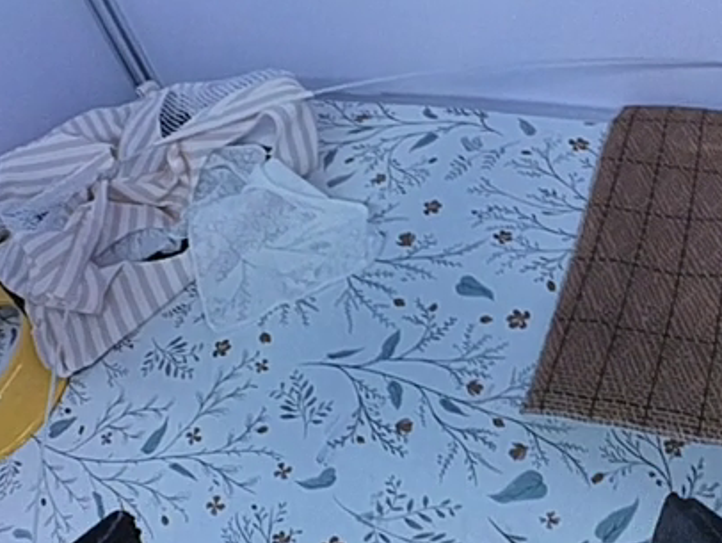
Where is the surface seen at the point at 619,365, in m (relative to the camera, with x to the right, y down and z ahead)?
(0.154, 0.058, 0.338)

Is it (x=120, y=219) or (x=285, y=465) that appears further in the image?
(x=120, y=219)

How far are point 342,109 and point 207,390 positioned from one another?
0.352 m

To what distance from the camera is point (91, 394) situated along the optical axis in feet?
1.622

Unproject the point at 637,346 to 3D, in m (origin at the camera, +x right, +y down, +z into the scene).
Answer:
(0.169, 0.047, 0.344)

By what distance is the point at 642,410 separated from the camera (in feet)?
1.023

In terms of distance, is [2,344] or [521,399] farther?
[2,344]

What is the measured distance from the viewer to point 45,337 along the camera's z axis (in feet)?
1.583

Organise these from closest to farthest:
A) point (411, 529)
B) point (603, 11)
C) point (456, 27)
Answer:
point (411, 529)
point (603, 11)
point (456, 27)

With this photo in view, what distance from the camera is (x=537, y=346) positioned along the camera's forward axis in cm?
39.7

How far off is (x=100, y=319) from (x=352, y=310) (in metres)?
0.230

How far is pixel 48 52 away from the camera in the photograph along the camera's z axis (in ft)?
2.416

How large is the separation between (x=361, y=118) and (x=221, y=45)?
0.802 ft

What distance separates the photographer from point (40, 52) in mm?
725

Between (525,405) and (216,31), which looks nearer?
(525,405)

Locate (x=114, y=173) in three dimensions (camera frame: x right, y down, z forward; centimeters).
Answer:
(-25.9, -10.0, 59.6)

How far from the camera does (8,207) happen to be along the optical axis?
60.7 cm

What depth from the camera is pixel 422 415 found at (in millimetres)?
391

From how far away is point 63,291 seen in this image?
1.519 feet

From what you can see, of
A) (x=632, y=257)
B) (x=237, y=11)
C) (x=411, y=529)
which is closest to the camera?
(x=411, y=529)

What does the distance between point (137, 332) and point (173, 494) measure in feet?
0.572

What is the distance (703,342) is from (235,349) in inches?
13.51

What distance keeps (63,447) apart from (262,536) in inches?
8.40
